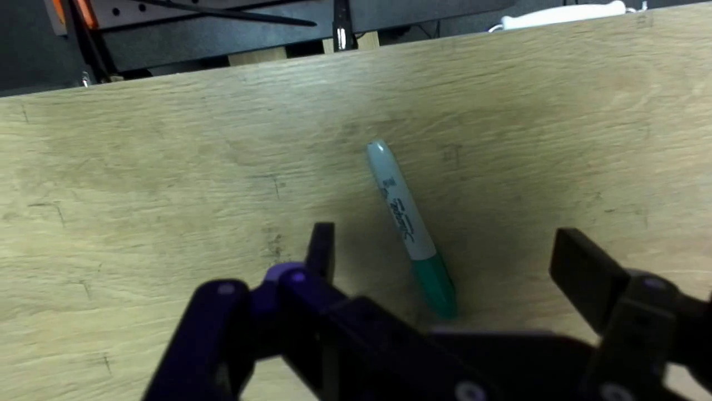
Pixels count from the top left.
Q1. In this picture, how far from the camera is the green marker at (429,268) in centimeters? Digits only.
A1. 29

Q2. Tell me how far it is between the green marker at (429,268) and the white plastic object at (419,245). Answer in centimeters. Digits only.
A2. 2

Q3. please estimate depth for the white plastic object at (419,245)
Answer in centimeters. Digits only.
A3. 29

